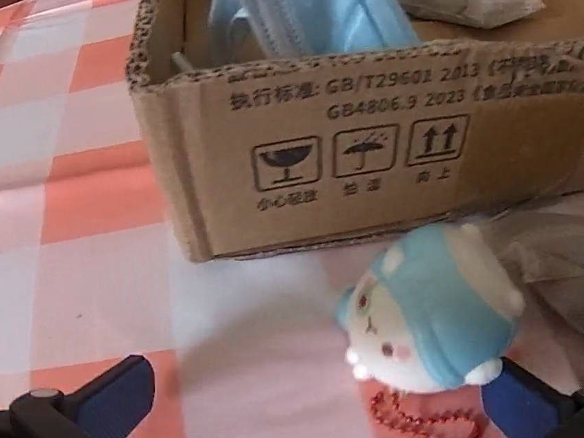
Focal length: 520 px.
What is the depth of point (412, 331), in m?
0.131
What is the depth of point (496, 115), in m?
0.155
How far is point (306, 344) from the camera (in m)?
0.166
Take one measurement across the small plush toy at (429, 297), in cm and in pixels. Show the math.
Real span ≈ 4.6 cm
Endpoints: (418, 228), (444, 391)
Span in the image = √((444 − 418)² + (391 − 228)²) = 165 px
